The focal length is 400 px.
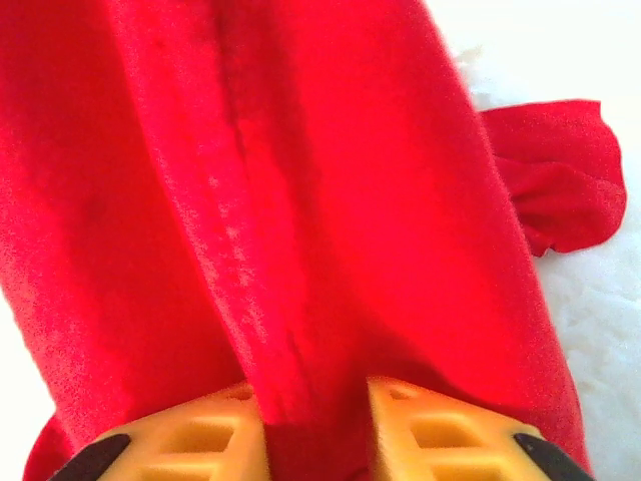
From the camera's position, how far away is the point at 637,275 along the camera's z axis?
23.4cm

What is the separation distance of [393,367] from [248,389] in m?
0.030

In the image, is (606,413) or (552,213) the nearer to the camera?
(606,413)

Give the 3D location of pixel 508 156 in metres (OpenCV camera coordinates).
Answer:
(0.125, -0.059, 0.262)

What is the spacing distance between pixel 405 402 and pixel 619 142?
30.0cm

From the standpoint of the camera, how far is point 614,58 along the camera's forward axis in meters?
0.313

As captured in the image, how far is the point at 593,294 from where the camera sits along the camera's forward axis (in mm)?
232

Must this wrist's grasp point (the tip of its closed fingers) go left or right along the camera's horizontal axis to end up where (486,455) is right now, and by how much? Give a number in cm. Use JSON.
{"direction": "right", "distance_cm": 2.4}

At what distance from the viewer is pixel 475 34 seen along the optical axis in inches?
13.59

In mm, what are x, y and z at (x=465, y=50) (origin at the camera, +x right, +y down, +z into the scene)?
(125, -168, 338)

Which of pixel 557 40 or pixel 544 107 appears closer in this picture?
pixel 544 107

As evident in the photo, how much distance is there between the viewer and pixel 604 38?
1.064ft

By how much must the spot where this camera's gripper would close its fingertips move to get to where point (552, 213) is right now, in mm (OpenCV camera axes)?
(143, -54, 148)

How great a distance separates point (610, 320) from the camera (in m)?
0.224

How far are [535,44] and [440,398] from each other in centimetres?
36.1

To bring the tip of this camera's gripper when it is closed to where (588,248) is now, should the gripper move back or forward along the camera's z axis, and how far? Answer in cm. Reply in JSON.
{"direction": "forward", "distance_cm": 15.1}

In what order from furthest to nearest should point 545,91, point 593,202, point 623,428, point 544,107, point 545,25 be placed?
point 545,25
point 545,91
point 544,107
point 593,202
point 623,428

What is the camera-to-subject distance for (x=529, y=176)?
0.798ft

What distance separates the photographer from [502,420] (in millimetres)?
68

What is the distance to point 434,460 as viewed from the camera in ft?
0.189

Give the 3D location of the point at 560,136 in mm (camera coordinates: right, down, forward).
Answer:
(162, -73, 264)

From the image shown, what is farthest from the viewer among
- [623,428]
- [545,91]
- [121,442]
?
[545,91]

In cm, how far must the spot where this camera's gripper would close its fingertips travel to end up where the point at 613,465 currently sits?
19.1

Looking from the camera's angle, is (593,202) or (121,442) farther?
(593,202)

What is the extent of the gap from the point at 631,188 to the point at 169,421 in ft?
1.015

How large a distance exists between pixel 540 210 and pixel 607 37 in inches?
7.90

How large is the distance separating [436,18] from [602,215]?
0.776 feet
